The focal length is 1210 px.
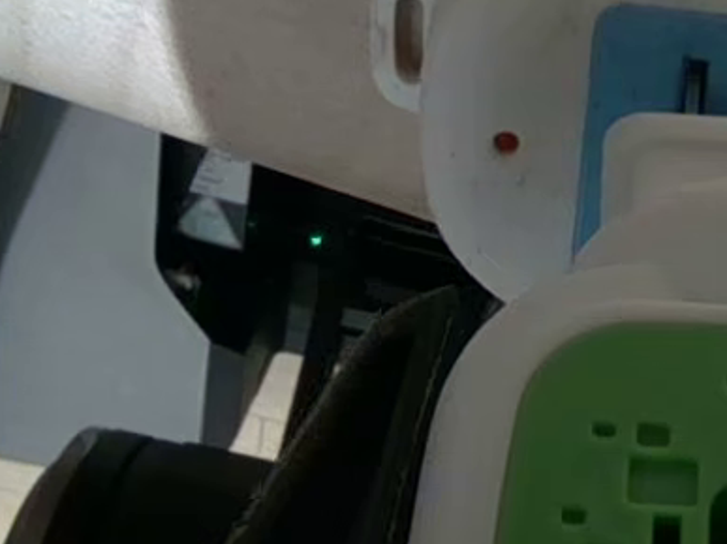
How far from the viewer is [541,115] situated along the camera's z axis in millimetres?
149

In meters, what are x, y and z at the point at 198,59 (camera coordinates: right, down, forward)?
(-0.023, -0.031, 0.198)

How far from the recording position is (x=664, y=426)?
8.7cm

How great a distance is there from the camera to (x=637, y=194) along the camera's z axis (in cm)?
12.3

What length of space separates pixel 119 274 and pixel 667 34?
722 mm

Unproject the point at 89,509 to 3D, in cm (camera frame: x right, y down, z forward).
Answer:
(-9.1, 8.3, 44.7)

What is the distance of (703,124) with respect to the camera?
0.421 ft

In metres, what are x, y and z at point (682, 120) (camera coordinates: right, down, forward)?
(0.034, -0.016, 0.130)

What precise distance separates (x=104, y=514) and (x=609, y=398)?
0.379 m

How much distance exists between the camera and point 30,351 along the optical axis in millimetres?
879

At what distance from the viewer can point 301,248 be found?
0.853 meters

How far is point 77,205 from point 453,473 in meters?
0.756

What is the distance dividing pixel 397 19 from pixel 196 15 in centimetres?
3.4

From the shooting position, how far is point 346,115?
0.646ft

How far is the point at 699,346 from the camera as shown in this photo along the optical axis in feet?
0.298

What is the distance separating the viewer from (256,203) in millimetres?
809
